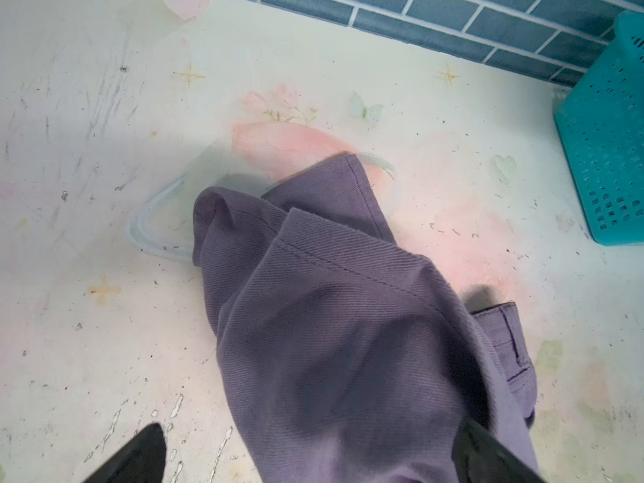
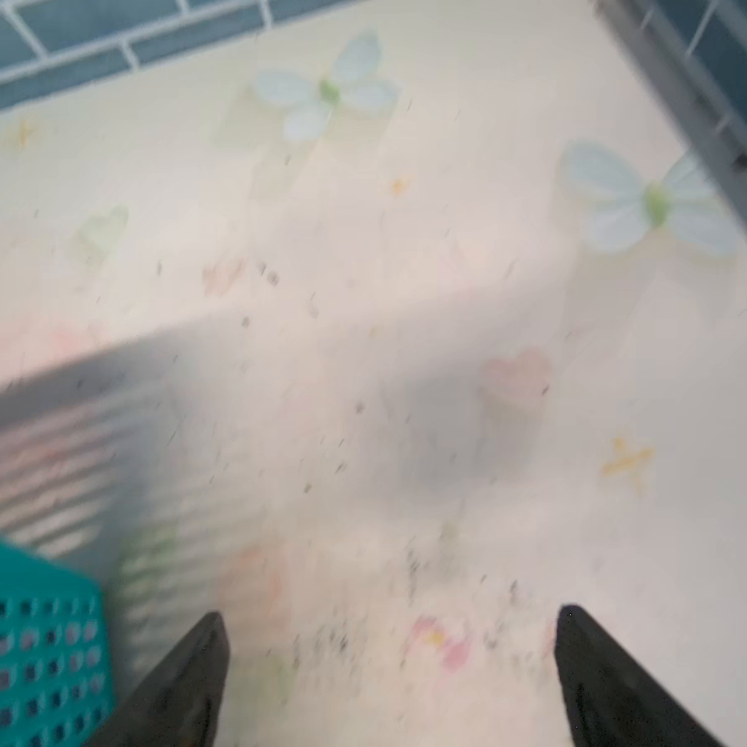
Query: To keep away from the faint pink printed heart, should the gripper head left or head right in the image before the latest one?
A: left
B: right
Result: B
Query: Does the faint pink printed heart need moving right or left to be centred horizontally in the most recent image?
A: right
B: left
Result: B
